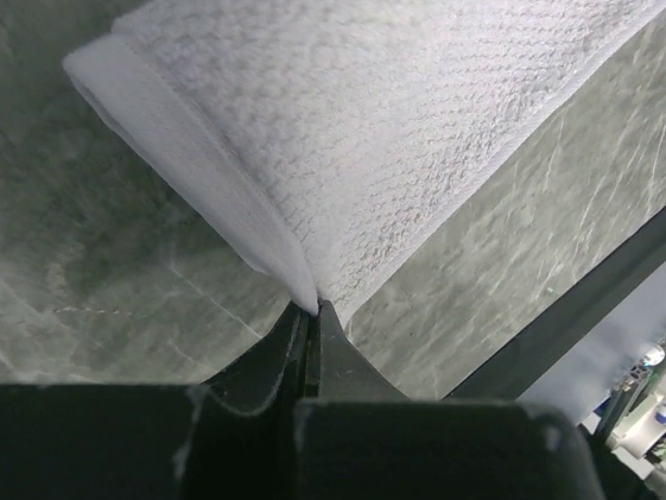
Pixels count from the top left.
Prompt: How far does the camera sit from the surface at (634,183)?
[1] 18.0 centimetres
[2] 33.9 centimetres
Response: 2

Prompt: Estimate the distance between the camera and the surface at (20,253).
[1] 3.0 centimetres
[2] 12.0 centimetres
[3] 6.0 centimetres
[4] 1.5 centimetres
Response: 2

Prompt: Which of the two, the surface at (594,284) or the surface at (182,165), is further from the camera?
[1] the surface at (594,284)
[2] the surface at (182,165)
Response: 1

Prompt: The surface at (293,219) further away than the surface at (503,334)?
[1] Yes
[2] No
Response: 2

Prompt: Looking at this photo, what's the depth of the surface at (39,207)?
[1] 11.7 centimetres
[2] 3.5 centimetres
[3] 7.9 centimetres
[4] 5.3 centimetres
Response: 1

